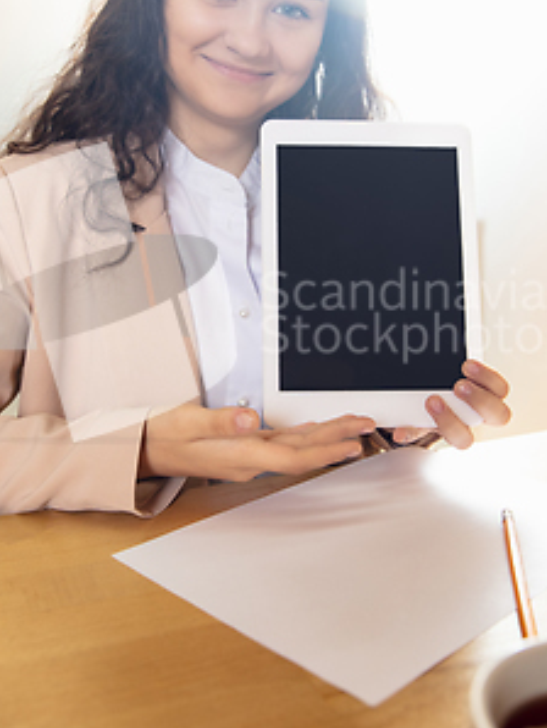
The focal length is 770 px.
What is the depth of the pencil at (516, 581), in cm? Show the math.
Edges: (503, 510), (530, 638)
Real size across the view ~ 8.4 cm
Apparent size = sqrt((530 - 503)**2 + (638 - 510)**2) = 131 px
Depth = focal length * real size / apparent size = 770 * 8.4 / 131 = 49.4 cm
